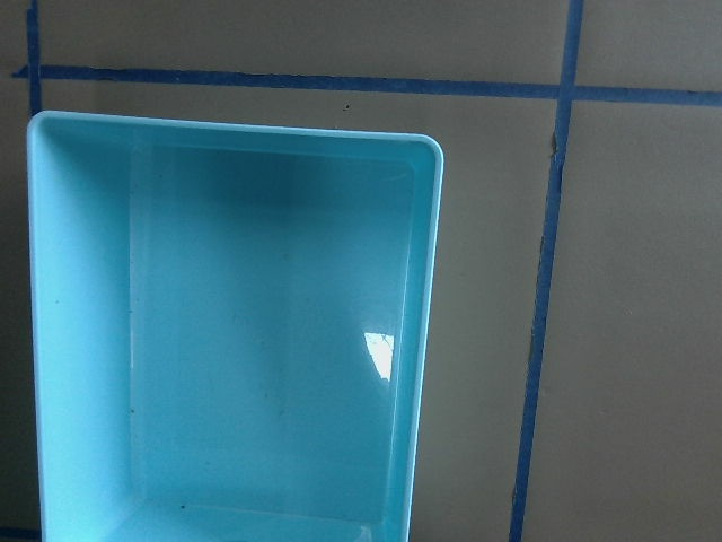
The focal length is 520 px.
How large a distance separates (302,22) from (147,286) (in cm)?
24.0

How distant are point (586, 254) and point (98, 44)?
0.41 m

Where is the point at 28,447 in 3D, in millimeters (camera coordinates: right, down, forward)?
(-293, 157, 456)

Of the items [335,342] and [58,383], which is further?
[335,342]

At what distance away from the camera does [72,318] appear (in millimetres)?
360

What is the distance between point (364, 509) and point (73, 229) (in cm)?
31.7

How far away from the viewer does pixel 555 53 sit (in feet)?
1.25

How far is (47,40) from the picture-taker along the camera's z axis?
0.40 metres

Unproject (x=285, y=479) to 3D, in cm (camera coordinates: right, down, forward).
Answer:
(-6.5, 17.9, 44.4)

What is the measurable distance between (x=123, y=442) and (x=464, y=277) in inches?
12.36

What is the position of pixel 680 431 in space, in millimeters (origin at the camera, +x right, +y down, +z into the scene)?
(257, 131, 420)

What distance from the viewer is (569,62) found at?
38.2 centimetres

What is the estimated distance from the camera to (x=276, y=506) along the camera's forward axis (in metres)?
0.45

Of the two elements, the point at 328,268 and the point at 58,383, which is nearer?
the point at 58,383

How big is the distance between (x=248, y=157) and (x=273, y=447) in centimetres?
24.0

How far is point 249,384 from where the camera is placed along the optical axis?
43.2cm

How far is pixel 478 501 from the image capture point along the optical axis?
0.44m

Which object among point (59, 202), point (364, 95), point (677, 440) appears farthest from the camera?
point (677, 440)

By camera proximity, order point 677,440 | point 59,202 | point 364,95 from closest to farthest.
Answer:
point 59,202
point 364,95
point 677,440

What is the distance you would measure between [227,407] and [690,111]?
0.43 meters

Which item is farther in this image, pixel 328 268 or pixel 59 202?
pixel 328 268

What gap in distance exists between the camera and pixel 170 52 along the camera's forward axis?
15.65 inches

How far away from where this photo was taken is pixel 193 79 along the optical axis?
0.40m
